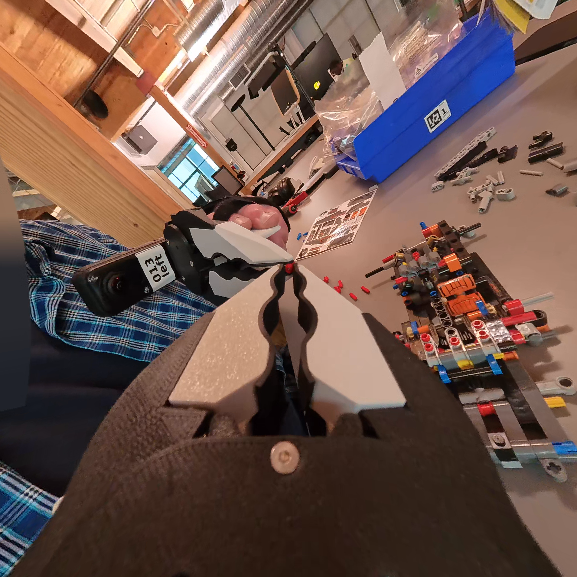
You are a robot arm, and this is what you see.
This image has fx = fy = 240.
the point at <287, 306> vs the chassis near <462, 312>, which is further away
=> The point at <287, 306>
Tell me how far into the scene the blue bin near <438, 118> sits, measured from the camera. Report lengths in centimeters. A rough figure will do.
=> 44 cm
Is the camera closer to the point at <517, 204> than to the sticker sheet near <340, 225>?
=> Yes
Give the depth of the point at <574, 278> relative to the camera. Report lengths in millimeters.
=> 170 mm
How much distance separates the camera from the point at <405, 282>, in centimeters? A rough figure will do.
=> 22 cm
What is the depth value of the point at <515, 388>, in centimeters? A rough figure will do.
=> 15 cm
